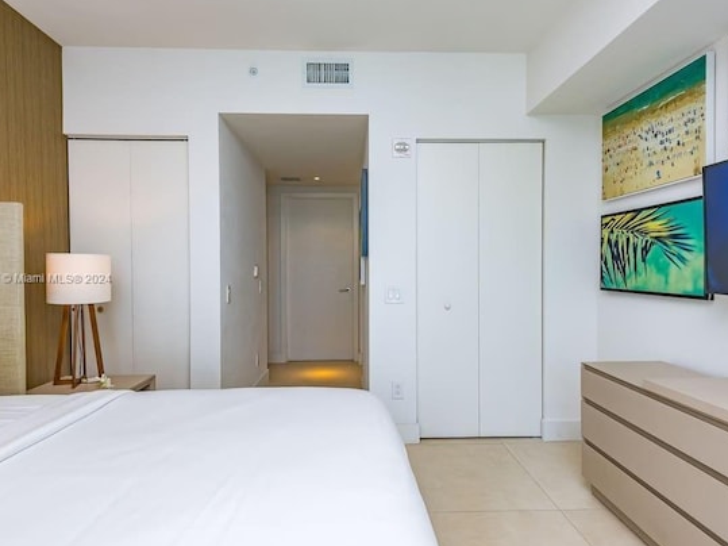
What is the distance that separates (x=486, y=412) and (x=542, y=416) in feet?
1.32

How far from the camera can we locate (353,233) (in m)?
5.91

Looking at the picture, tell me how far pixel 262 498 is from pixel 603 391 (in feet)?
6.12

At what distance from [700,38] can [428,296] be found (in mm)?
2030

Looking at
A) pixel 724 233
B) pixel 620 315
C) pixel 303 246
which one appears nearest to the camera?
pixel 724 233

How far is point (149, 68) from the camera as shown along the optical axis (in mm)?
3055

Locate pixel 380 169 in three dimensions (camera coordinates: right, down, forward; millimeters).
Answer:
(116, -734, 3158)

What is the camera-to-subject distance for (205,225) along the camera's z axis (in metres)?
3.10

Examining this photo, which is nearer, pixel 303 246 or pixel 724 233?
pixel 724 233

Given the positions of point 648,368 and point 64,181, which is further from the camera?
point 64,181

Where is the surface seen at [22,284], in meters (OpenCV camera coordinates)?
(-1.72, 0.06, 2.25)

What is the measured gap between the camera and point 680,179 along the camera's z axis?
2285mm

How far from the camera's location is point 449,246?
3219mm

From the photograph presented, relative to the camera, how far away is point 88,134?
3.06 m

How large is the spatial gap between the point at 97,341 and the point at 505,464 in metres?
2.67

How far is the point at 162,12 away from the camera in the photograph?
8.60ft

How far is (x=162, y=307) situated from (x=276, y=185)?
3.02 metres

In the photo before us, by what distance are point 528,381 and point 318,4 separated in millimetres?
2835

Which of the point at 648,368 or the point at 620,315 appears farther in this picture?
the point at 620,315

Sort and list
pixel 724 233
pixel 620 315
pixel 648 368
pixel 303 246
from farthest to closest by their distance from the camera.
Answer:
pixel 303 246 → pixel 620 315 → pixel 648 368 → pixel 724 233

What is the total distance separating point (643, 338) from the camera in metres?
2.63

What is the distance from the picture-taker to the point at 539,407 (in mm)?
3219

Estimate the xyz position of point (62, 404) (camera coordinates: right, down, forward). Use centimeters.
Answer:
(-121, 53, 178)
